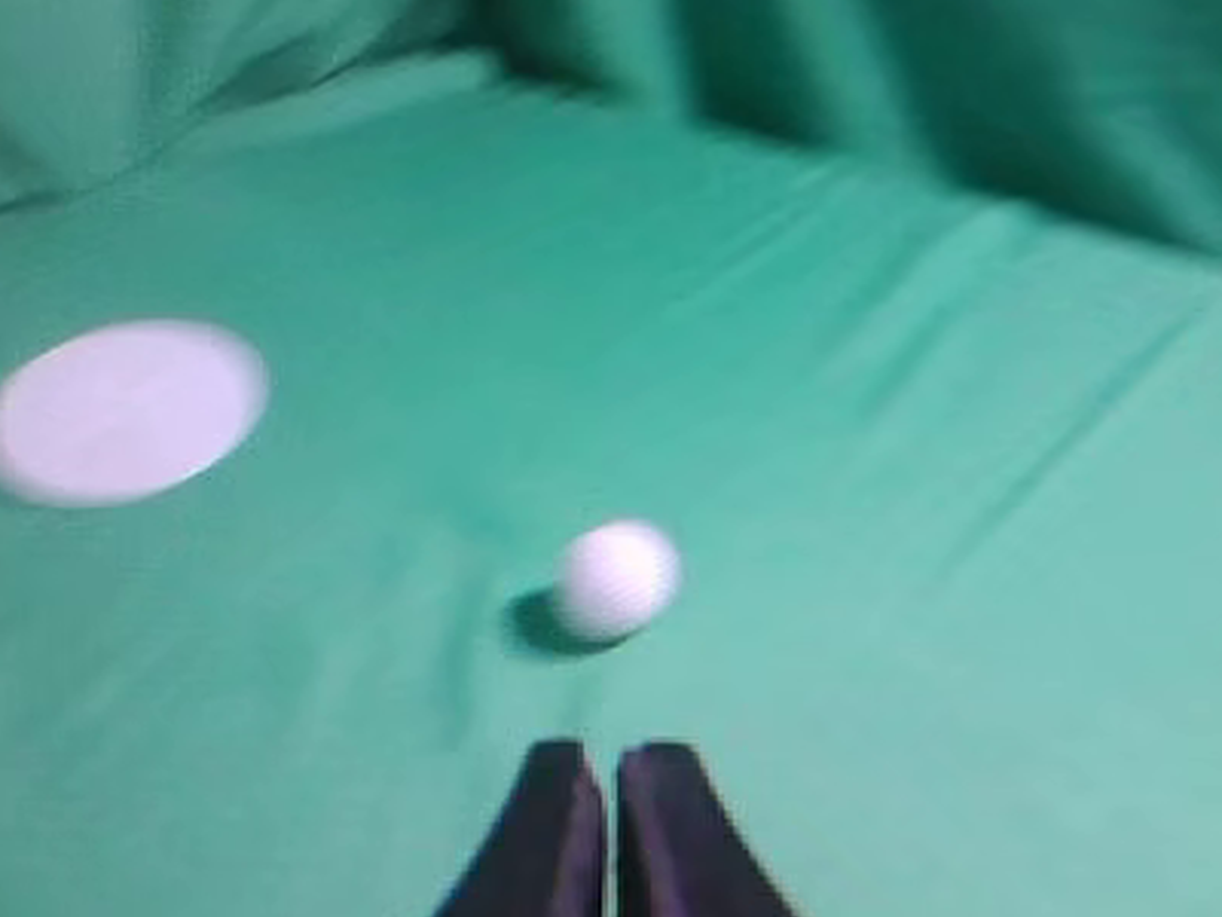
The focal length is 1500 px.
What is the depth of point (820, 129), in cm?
89.8
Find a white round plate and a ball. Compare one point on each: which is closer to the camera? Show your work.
White round plate: pixel (108, 420), depth ≈ 70.1 cm
Ball: pixel (618, 573), depth ≈ 54.5 cm
Compare the depths: 54.5 < 70.1
Closer to the camera: ball
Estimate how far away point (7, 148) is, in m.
0.884
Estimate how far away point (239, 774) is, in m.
0.517
